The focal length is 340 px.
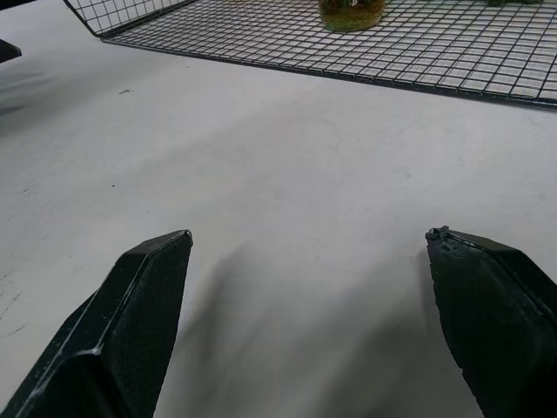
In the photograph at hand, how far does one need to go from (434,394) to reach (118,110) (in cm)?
23.7

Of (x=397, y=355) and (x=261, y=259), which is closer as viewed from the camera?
(x=397, y=355)

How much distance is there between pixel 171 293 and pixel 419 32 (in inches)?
9.96

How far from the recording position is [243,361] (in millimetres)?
97

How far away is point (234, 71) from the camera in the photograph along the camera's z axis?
0.810 ft

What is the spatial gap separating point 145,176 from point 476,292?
0.146 m

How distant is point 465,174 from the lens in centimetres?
13.4

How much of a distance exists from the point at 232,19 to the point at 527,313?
1.232 feet

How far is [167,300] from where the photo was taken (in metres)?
0.082

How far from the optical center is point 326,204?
0.134 meters

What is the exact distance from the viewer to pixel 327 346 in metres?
0.096

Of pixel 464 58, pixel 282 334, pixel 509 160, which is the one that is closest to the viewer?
pixel 282 334

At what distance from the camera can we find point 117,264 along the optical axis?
7.3cm

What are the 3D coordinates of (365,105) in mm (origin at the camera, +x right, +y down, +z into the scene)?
(49, -54, 183)

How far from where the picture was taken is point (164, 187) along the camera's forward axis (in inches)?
6.22

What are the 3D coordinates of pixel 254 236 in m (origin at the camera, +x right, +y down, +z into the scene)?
(-0.007, 0.011, 0.128)

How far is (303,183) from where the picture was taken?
14.5 cm

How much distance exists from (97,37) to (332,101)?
326mm

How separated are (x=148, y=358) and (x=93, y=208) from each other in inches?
4.30

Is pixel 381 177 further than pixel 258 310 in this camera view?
Yes

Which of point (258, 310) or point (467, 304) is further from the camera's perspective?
point (258, 310)

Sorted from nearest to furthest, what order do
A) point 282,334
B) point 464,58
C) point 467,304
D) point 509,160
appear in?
point 467,304 < point 282,334 < point 509,160 < point 464,58

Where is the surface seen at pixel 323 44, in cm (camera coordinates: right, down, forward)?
(3.8, -12.5, 26.1)
